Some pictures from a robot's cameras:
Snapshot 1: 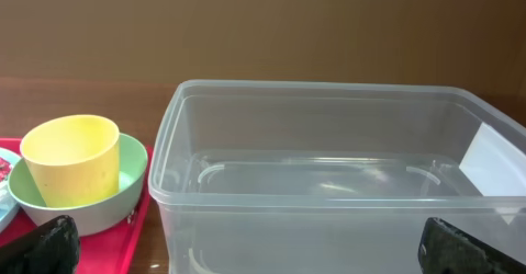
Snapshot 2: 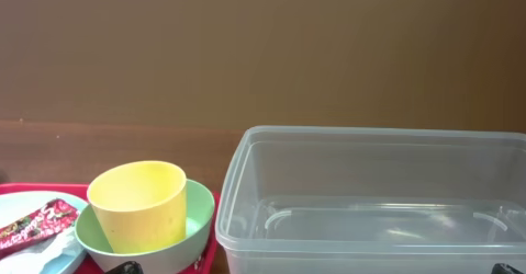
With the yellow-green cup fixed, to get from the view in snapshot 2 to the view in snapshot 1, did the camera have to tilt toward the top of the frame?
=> No
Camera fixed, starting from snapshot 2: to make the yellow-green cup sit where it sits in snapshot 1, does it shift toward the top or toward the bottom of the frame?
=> Toward the top
